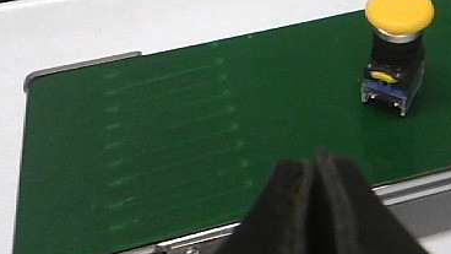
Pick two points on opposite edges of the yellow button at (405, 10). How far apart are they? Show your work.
Actual span ≈ 3.5 cm
Edges: (365, 10), (433, 10)
Apparent span = 433 - 365 = 68 px
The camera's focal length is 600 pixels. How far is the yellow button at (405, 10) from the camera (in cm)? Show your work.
Depth = focal length × actual span / apparent span = 600 × 3.5 / 68 = 30.9 cm
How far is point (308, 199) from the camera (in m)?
0.10
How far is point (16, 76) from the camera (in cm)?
51.1
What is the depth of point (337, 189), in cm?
10.1
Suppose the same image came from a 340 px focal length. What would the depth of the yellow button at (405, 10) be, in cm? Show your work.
Depth = focal length × actual span / apparent span = 340 × 3.5 / 68 = 17.5 cm
